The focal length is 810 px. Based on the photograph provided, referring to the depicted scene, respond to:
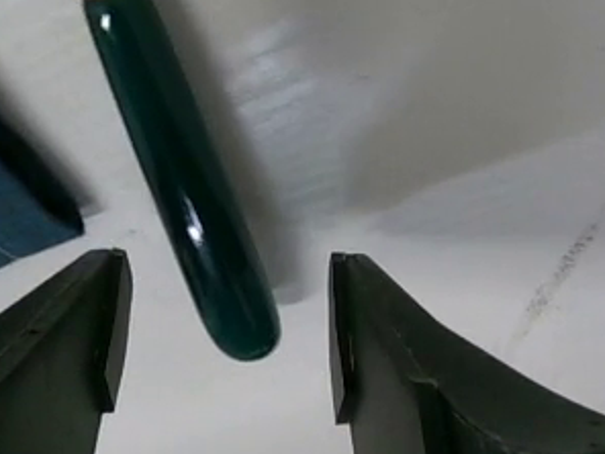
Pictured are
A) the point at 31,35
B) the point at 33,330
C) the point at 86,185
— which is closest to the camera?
the point at 33,330

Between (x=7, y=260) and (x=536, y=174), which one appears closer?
(x=536, y=174)

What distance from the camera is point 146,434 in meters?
0.22

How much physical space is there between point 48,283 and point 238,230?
0.04m

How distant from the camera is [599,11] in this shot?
123mm

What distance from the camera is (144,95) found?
5.19 inches

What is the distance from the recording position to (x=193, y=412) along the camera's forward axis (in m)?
0.21

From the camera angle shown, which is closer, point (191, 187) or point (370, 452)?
point (370, 452)

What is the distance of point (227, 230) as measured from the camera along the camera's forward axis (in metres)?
0.15

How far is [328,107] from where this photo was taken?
0.14 m

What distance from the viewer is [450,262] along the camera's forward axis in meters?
0.16

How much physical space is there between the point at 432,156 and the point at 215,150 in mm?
39

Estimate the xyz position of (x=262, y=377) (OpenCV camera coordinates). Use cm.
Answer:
(-1.0, 3.6, 19.7)

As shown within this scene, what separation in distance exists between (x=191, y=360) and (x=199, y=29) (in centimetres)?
9.2

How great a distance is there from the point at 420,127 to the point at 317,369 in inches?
2.92

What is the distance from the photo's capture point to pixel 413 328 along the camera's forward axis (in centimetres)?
10.7

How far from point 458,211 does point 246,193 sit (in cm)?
4.1

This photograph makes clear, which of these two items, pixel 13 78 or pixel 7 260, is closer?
pixel 13 78

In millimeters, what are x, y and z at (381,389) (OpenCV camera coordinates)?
(10, 20, 102)

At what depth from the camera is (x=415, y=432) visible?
0.08 m

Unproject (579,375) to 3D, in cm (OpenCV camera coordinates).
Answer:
(6.2, 3.3, 18.5)

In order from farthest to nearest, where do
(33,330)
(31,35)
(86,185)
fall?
1. (86,185)
2. (31,35)
3. (33,330)

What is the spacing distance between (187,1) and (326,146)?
37 millimetres
